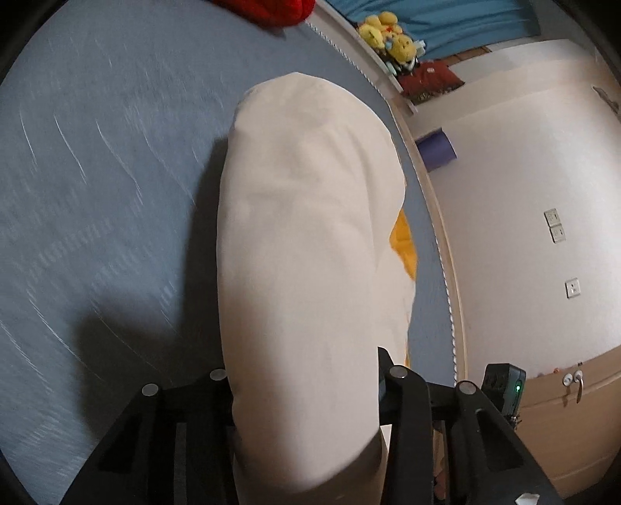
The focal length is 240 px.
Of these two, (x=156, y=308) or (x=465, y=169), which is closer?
(x=156, y=308)

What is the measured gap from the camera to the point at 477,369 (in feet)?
3.021

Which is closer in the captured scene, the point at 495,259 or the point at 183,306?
the point at 183,306

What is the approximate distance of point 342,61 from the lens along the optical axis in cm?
74.5

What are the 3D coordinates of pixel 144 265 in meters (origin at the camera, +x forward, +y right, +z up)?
(0.132, -0.109, -0.001)

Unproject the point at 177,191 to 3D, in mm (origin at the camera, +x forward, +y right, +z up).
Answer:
(160, -102, 56)

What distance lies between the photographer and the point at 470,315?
102.2 cm

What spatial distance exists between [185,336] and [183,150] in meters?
0.151

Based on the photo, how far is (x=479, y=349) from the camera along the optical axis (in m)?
0.944

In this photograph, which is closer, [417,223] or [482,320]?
[417,223]

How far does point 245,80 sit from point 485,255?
1.277m

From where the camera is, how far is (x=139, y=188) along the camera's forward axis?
135mm

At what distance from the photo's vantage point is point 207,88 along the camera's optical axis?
7.68 inches

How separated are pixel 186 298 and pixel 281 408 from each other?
116 mm

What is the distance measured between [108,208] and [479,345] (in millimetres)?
1386

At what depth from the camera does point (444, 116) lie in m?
1.031

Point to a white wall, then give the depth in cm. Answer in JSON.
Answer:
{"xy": [504, 232], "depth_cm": 92.1}

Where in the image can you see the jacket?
[306,253]

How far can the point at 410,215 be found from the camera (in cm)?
69.7
